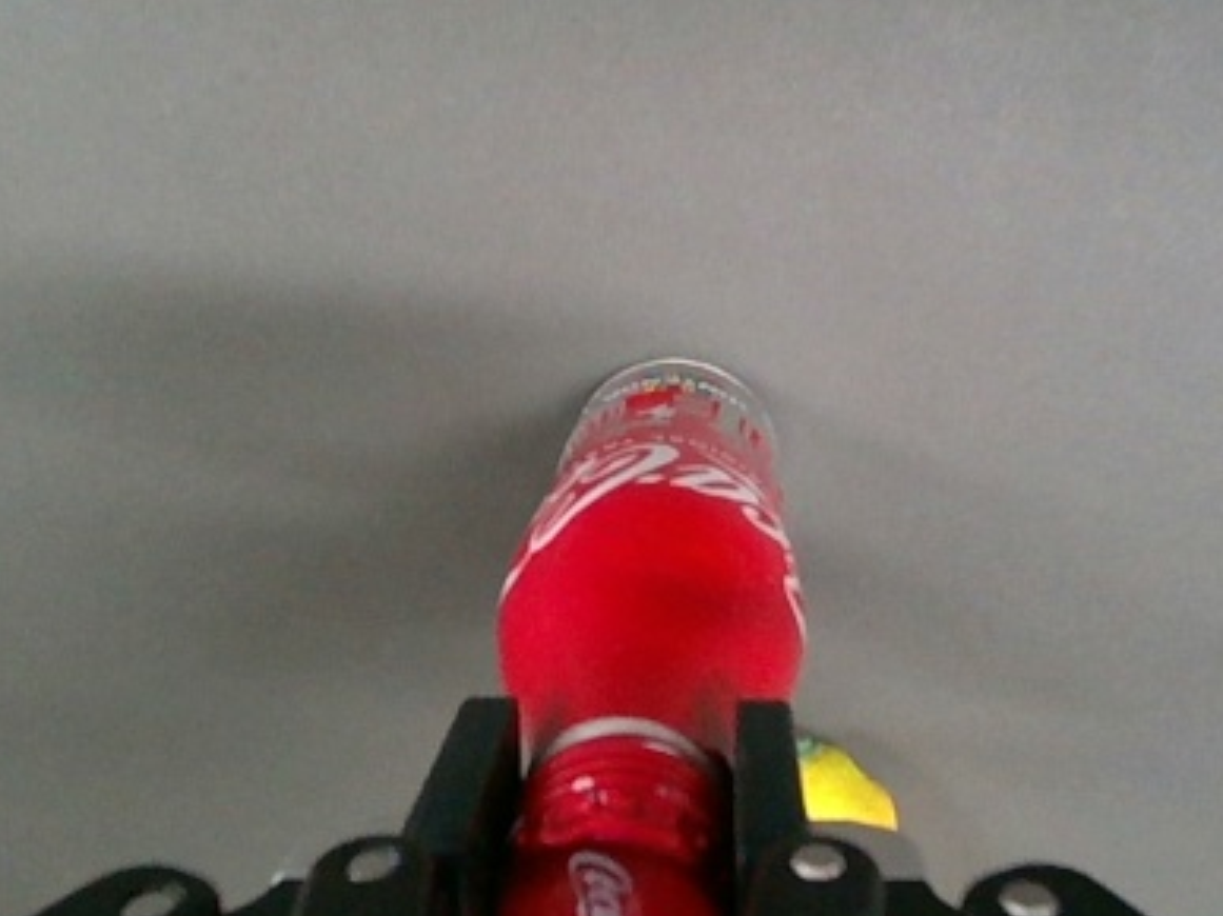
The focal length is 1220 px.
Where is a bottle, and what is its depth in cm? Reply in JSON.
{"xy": [652, 601], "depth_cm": 16.5}
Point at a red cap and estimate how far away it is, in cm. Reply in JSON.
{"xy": [617, 901], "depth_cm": 12.0}
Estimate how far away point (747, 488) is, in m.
0.20
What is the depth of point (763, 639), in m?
0.17
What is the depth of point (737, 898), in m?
0.12
